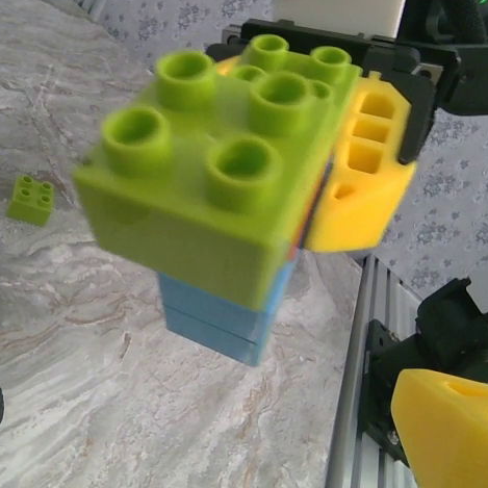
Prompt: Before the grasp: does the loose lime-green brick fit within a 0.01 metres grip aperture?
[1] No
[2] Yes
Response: 1

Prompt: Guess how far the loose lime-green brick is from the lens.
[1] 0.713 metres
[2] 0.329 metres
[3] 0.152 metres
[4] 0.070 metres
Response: 2

